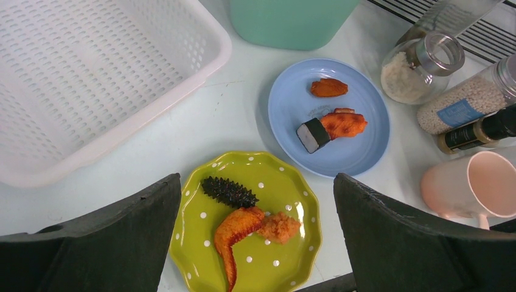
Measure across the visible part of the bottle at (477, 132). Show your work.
True size ≈ 3.7 cm
Endpoints: (475, 122), (481, 145)
Size in pixels = √((481 - 475)² + (145 - 122)²) = 24 px
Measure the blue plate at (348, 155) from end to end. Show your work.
True size ≈ 19.7 cm
Endpoints: (283, 72), (375, 164)
Size in pixels = √((375 - 283)² + (164 - 72)²) = 130 px
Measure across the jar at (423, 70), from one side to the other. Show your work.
True size ≈ 9.6 cm
Endpoints: (408, 40), (436, 95)
Size in pixels = √((436 - 408)² + (95 - 40)²) = 62 px
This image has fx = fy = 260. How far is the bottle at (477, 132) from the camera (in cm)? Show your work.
Depth = focal length × true size / size in pixels = 260 × 3.7 / 24 = 40.1 cm
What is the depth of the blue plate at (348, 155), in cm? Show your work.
Depth = focal length × true size / size in pixels = 260 × 19.7 / 130 = 39.4 cm
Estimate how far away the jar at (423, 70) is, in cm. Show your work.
Depth = focal length × true size / size in pixels = 260 × 9.6 / 62 = 40.3 cm
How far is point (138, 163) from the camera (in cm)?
34.5
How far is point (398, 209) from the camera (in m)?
0.091
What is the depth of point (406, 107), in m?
0.462
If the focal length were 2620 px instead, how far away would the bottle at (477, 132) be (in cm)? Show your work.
Depth = focal length × true size / size in pixels = 2620 × 3.7 / 24 = 403.9 cm
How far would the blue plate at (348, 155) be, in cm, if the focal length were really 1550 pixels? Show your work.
Depth = focal length × true size / size in pixels = 1550 × 19.7 / 130 = 234.9 cm
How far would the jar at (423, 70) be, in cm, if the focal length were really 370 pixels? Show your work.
Depth = focal length × true size / size in pixels = 370 × 9.6 / 62 = 57.3 cm
